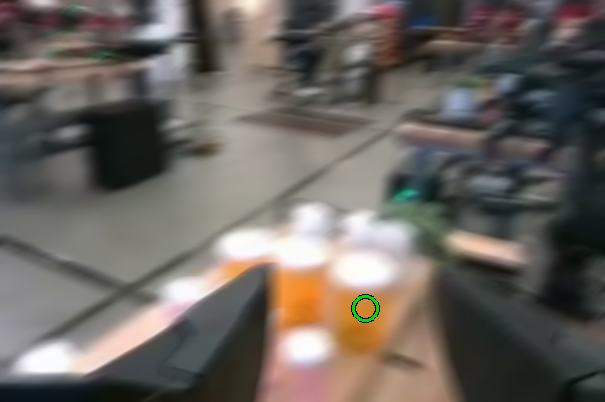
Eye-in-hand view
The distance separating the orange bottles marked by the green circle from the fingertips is 9.6 inches.
